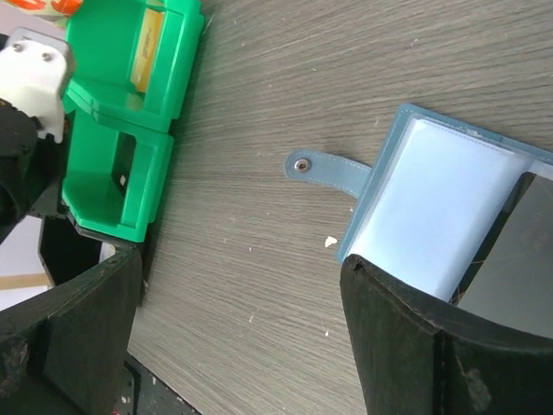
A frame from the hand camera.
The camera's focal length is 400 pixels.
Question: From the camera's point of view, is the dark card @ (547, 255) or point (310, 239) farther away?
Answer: Point (310, 239)

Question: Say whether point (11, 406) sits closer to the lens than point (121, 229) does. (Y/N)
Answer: Y

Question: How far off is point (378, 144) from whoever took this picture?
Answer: 250 millimeters

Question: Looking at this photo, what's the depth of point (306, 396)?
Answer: 290 millimeters

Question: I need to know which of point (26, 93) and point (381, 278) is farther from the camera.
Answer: Point (26, 93)

